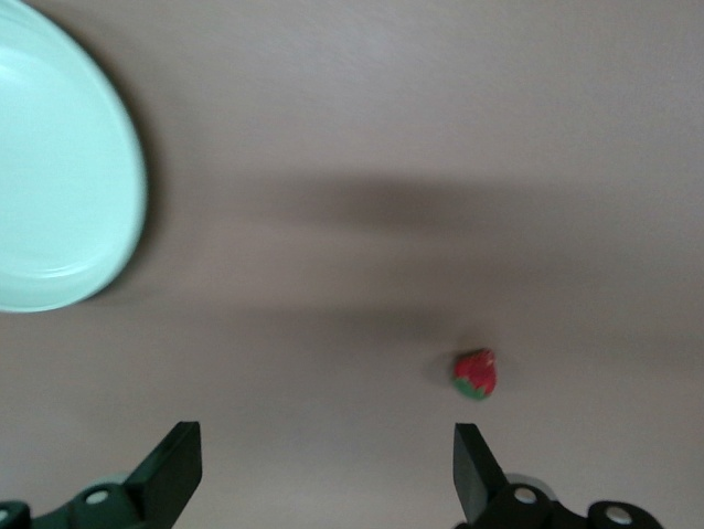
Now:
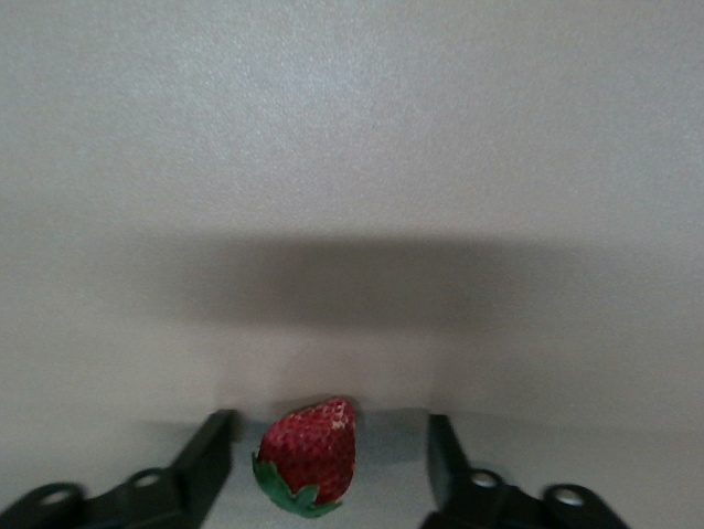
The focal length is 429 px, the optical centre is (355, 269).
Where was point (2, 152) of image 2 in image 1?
[341, 245]
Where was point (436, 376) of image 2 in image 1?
[532, 341]
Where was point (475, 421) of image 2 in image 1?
[549, 362]
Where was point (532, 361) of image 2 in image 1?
[579, 335]
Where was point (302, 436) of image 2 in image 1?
[477, 366]
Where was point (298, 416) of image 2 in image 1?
[473, 357]
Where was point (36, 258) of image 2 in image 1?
[350, 290]
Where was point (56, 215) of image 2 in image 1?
[362, 271]
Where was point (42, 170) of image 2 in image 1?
[358, 252]
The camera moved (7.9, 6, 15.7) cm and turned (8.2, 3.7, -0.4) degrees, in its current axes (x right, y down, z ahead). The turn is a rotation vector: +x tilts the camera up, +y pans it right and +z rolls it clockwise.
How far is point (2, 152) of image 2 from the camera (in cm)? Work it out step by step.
In image 1: (341, 245)
Lens distortion: small
Without the rotation = (341, 245) rotated by (-8.2, -3.7, 0.4) degrees = (313, 306)
Disparity in x = 313 − 2 = 311 px
Pixels from centre = 313 − 355 = -42 px
Depth = (focal length × move right − pixels from centre × move ahead) / disparity = (429 × 7.9 − (-42) × 15.7) / 311 = (3389.1 − (-659.4)) / 311 = 4048.5 / 311 = 13.0 cm
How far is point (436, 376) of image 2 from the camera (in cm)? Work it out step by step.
In image 1: (532, 341)
Lens distortion: small
Without the rotation = (532, 341) rotated by (-8.2, -3.7, 0.4) degrees = (505, 405)
Disparity in x = 505 − 436 = 69 px
Pixels from centre = 505 − 355 = 150 px
Depth = (focal length × move right − pixels from centre × move ahead) / disparity = (429 × 7.9 − 150 × 15.7) / 69 = (3389.1 − 2355) / 69 = 1034.1 / 69 = 15.0 cm
